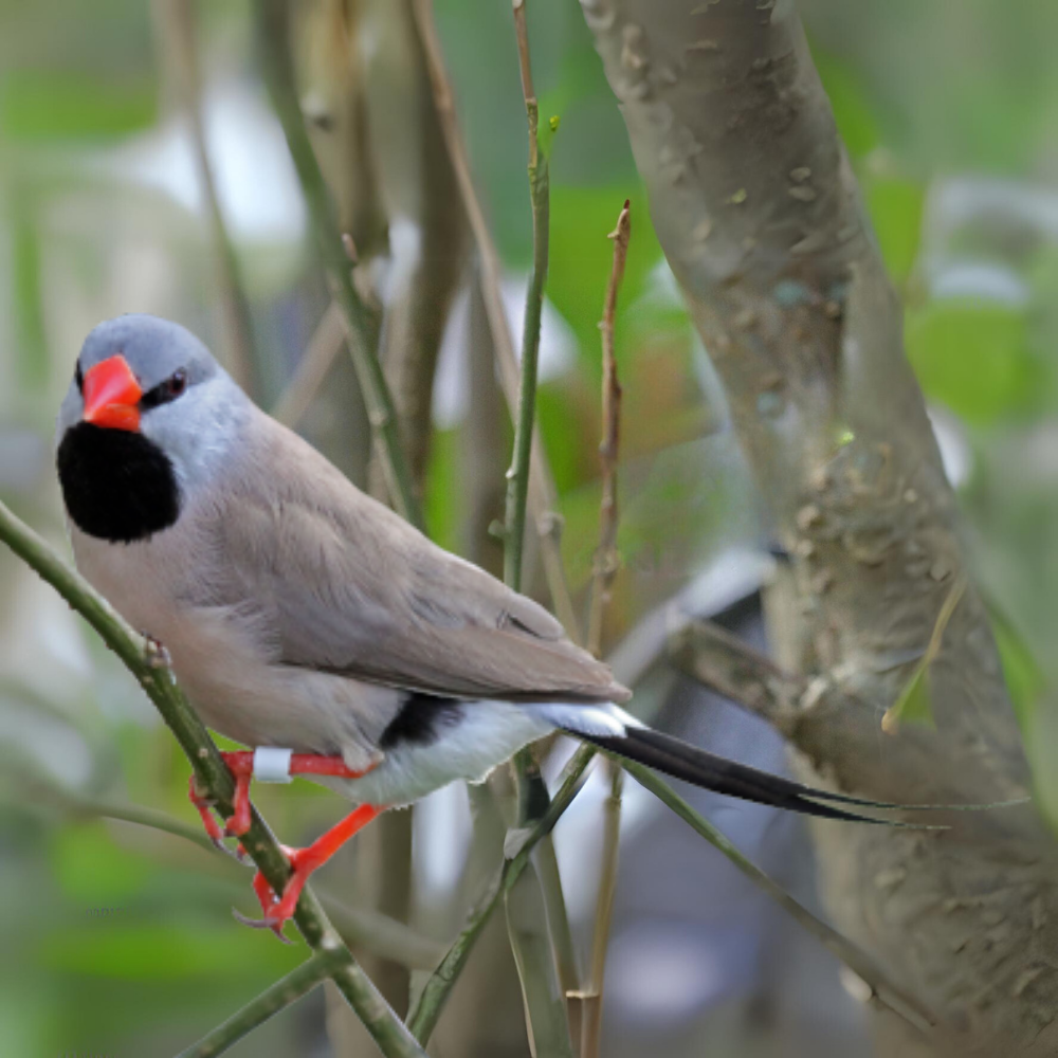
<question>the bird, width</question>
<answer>Roughly 4.8 centimetres.</answer>
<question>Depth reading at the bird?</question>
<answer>Close to 24.9 centimetres.</answer>
